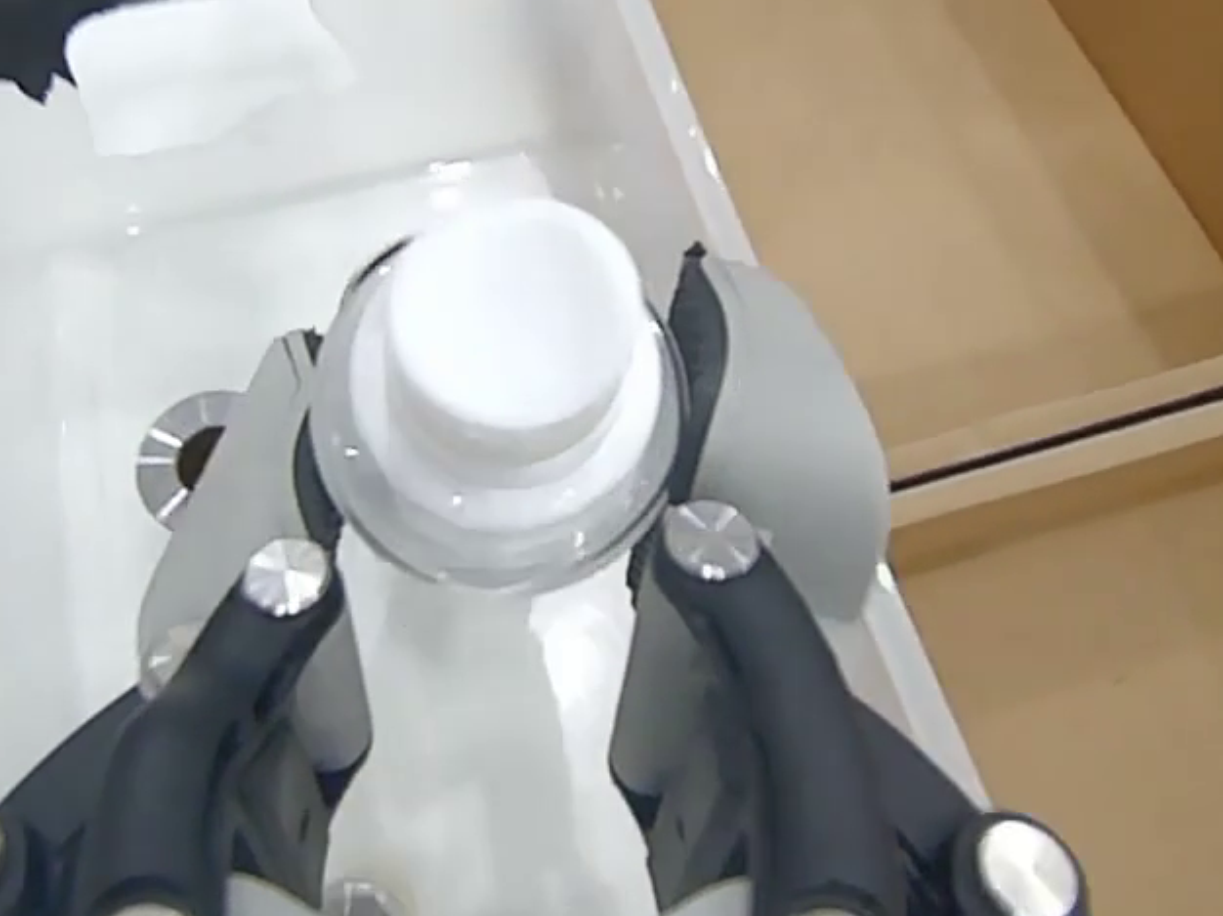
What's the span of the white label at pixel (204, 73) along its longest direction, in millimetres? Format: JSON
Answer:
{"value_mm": 71}
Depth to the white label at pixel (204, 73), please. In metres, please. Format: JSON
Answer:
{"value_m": 0.263}
